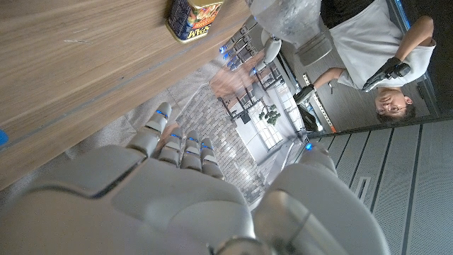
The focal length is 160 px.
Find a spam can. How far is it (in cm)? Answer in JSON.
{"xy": [194, 13], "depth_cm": 27.7}
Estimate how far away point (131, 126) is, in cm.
67.2
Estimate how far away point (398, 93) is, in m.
1.075
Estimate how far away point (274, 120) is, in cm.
111.7
